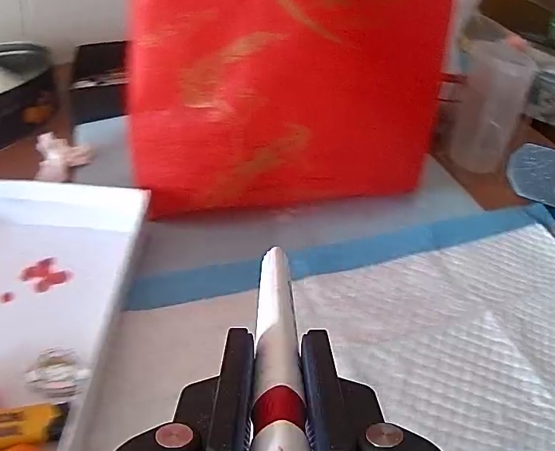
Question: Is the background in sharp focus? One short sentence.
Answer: No, the background looks soft and blurry.

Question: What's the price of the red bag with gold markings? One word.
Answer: Unknown

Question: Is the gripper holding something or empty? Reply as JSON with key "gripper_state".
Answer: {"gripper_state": "holding"}

Question: Which is closest to the camera between pixel <448, 152> and pixel <509, 350>?
Answer: pixel <509, 350>

Question: the depth at pixel <296, 215> in mm?
Answer: 427 mm

Question: Tell me the distance between the camera and pixel <183, 167>. [mm]
Answer: 364 mm

Question: Pixel <258, 236> and the white open box at <125, 269>: which of them is farther from the lens?
Answer: pixel <258, 236>

